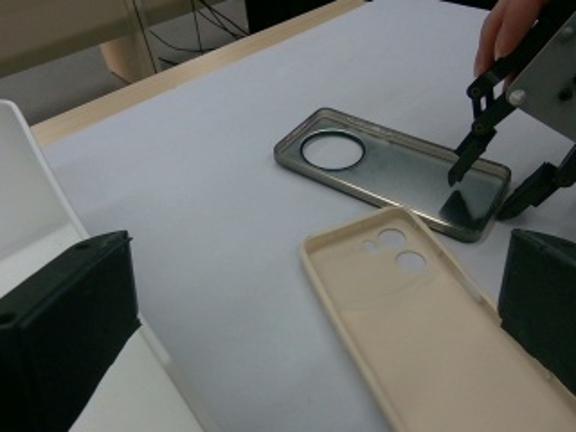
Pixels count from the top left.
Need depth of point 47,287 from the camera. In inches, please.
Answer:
About 2.6 in.
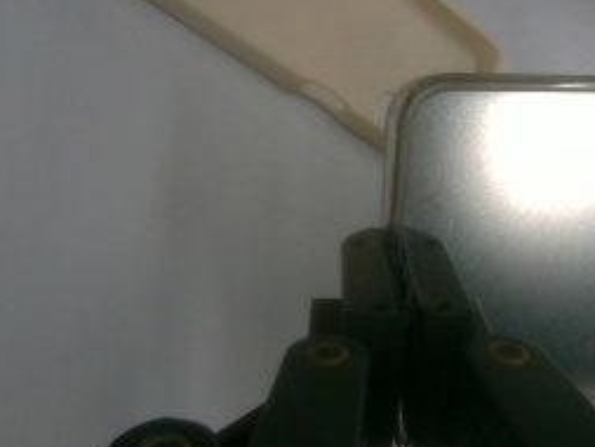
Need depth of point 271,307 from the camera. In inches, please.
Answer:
About 6.8 in.
